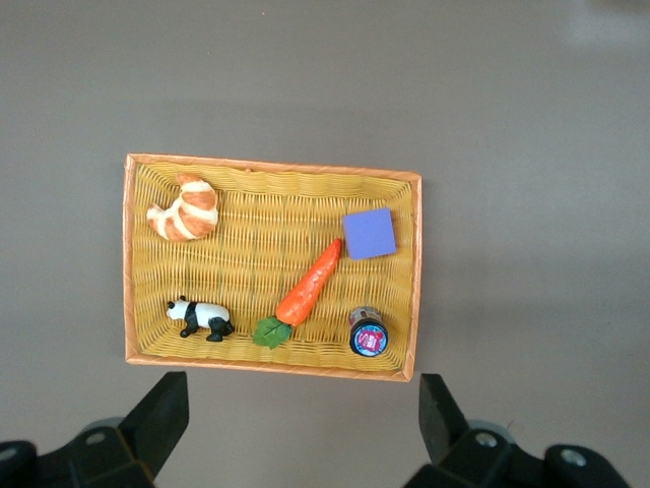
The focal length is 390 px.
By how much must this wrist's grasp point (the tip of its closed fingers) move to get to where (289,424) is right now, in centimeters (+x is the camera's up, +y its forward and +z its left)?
(-20.8, 43.7, 4.8)

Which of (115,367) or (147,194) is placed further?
(115,367)

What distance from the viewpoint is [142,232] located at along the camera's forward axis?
545mm

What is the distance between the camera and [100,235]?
58.3 cm

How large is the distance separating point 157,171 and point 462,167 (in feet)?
1.430

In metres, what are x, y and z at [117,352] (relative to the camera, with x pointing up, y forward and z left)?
(-0.158, 0.593, 0.320)

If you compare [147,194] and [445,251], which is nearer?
[147,194]

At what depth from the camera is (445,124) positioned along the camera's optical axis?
57.7cm

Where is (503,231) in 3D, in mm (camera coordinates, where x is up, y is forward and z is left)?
(26, 587, -262)

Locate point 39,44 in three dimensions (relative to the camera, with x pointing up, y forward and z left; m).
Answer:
(0.295, 0.566, 0.419)

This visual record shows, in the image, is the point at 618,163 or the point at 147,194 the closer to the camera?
the point at 147,194

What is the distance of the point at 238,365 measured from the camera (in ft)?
1.721

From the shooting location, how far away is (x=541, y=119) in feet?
1.895

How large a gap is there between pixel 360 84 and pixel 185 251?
0.354 m

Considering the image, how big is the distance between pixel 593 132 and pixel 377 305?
411 mm

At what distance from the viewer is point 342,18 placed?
0.568m

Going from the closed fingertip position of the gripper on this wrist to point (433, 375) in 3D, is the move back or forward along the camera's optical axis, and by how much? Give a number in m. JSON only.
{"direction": "back", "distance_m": 0.021}

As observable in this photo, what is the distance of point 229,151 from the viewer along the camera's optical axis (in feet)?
1.896

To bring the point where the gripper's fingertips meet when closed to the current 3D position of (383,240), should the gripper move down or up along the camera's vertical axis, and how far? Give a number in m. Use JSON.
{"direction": "up", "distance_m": 0.073}

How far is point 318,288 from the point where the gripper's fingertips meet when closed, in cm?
39.2

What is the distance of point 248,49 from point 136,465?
0.594 m

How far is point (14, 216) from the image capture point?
1.901 ft

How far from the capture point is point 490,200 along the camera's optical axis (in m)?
0.584

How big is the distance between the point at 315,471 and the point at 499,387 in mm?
311

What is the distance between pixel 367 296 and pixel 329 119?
0.266 m
